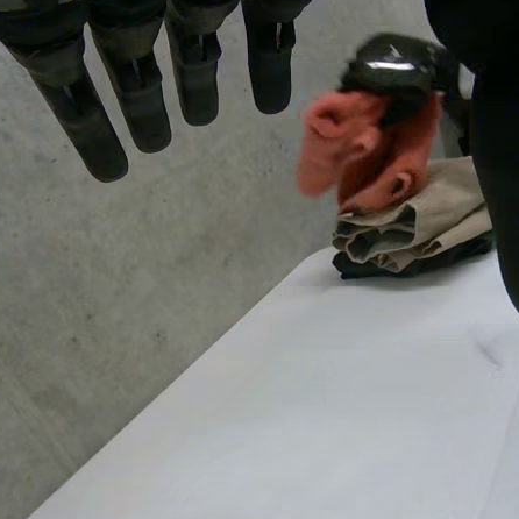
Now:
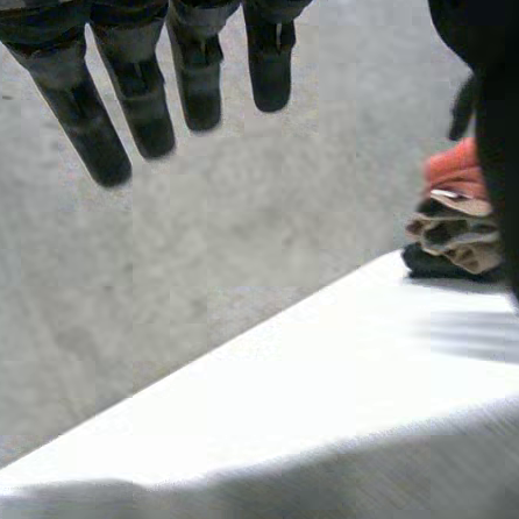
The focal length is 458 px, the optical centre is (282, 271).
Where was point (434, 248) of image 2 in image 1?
[360, 258]
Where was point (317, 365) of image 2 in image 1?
[290, 374]
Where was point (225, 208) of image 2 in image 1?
[165, 243]
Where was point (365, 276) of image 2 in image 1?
[300, 280]
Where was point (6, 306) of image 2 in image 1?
out of view
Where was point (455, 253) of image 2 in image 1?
[378, 258]
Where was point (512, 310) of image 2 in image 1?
[434, 299]
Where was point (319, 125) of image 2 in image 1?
[234, 149]
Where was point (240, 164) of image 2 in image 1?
[171, 199]
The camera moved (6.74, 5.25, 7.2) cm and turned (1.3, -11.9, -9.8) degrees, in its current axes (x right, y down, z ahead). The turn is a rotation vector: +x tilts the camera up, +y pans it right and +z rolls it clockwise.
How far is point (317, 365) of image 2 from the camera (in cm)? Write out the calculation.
Same point in image 1: (290, 374)
Lens distortion: small
Corrected for the turn = (290, 374) rotated by (-1.3, 11.9, 9.8) degrees = (367, 395)
Parallax in x = 367 - 317 = 50 px
Pixels from centre = 367 - 282 = 85 px
Depth = (focal length × move right - pixels from centre × move ahead) / parallax = (458 × 6.74 - 85 × 7.2) / 50 = (3086.92 - 612) / 50 = 2474.92 / 50 = 49.5 cm
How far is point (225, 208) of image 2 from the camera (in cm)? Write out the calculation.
Same point in image 1: (165, 243)
Lens distortion: small
Corrected for the turn = (165, 243) rotated by (-1.3, 11.9, 9.8) degrees = (268, 243)
Parallax in x = 268 - 225 = 43 px
Pixels from centre = 268 - 282 = -14 px
Depth = (focal length × move right - pixels from centre × move ahead) / parallax = (458 × 6.74 - (-14) × 7.2) / 43 = (3086.92 - (-100.8)) / 43 = 3187.72 / 43 = 74.1 cm
